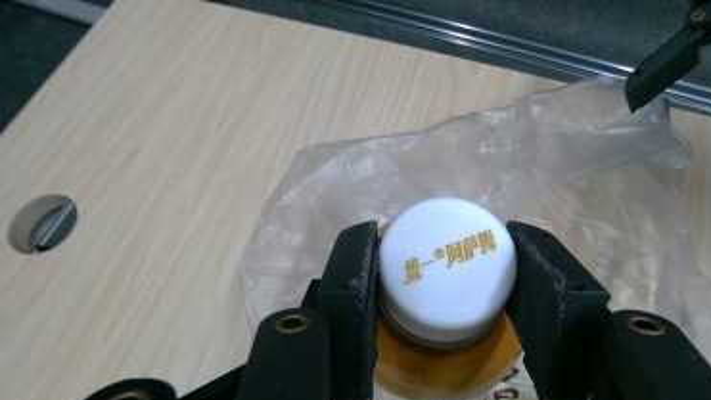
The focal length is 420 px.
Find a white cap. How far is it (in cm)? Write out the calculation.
Position in the image: (447, 253)
Opposite edges: (447, 198), (447, 345)
Apparent span = 345 − 198 = 147 px
Actual span ≈ 3.3 cm
Depth = focal length × actual span / apparent span = 420 × 3.3 / 147 = 9.4 cm
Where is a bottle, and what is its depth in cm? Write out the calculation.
Position in the image: (449, 349)
Opposite edges: (380, 299), (503, 303)
Apparent span = √((503 − 380)² + (303 − 299)²) = 123 px
Actual span ≈ 2.7 cm
Depth = focal length × actual span / apparent span = 420 × 2.7 / 123 = 9.2 cm
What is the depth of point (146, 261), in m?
0.30
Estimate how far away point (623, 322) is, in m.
0.07
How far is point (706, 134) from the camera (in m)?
0.34
